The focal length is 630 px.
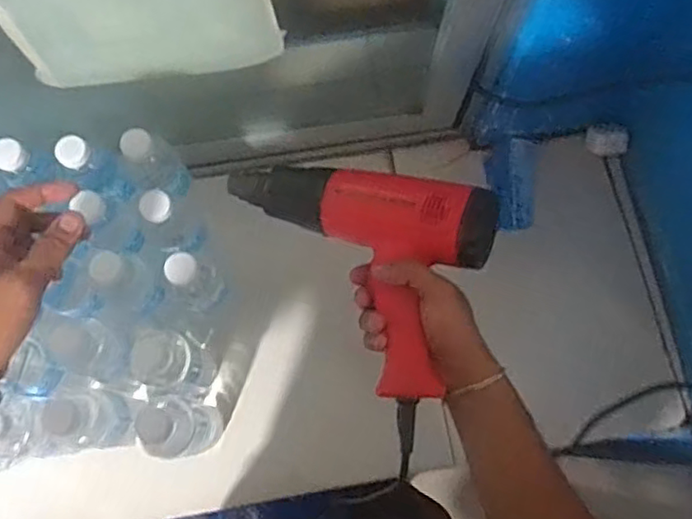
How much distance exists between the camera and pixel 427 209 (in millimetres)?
543

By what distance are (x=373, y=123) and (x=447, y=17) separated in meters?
0.232

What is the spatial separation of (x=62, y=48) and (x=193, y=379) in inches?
13.94

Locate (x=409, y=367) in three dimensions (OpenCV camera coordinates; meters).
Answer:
(0.054, 0.092, 0.540)

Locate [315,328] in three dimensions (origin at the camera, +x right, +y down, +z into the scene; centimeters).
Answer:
(-3.9, 8.8, 80.9)

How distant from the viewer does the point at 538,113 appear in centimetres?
81.9

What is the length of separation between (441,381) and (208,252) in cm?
39.6

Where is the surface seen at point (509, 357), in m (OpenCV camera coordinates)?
(0.221, 0.132, 0.853)

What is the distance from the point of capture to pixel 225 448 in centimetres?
77.5

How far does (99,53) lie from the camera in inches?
23.49

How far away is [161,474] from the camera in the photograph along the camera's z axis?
770mm

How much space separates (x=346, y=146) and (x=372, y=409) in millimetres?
347

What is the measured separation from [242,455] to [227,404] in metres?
0.065

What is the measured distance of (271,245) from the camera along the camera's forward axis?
2.687 ft

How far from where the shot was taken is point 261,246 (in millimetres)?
819

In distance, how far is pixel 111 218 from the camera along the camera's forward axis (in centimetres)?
70.2

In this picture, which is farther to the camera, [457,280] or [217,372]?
[457,280]

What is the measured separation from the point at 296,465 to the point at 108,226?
1.195 feet

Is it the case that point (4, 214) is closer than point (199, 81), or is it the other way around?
point (4, 214)

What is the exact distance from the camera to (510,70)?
2.350 feet

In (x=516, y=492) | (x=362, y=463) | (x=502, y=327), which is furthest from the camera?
(x=502, y=327)

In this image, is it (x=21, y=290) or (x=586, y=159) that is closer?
(x=21, y=290)

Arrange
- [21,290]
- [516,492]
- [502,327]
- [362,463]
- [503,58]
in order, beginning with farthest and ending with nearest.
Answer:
[502,327] → [362,463] → [503,58] → [516,492] → [21,290]
